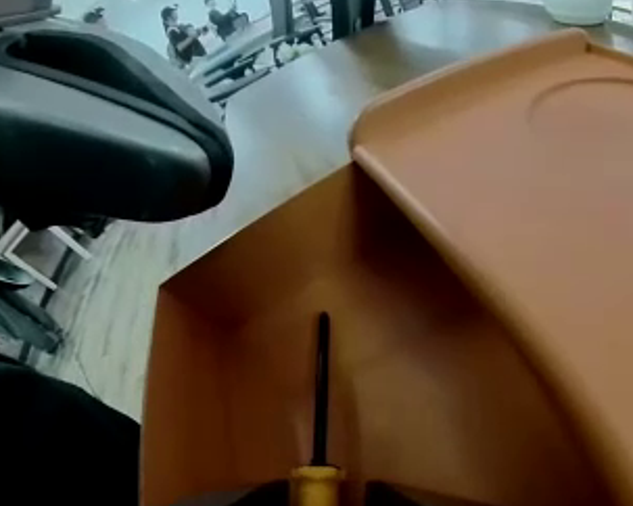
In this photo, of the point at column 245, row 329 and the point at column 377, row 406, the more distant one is the point at column 245, row 329.
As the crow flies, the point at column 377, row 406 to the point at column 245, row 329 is 90 millimeters.
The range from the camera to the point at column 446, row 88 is 129 millimeters.
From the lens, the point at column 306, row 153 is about 346 millimeters away.
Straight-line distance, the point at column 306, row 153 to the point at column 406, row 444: 307 millimeters.
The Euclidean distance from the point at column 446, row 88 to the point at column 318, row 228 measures 86 millimeters.
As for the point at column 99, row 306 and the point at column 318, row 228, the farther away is the point at column 99, row 306.
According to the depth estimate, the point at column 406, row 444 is 98 millimeters from the camera.
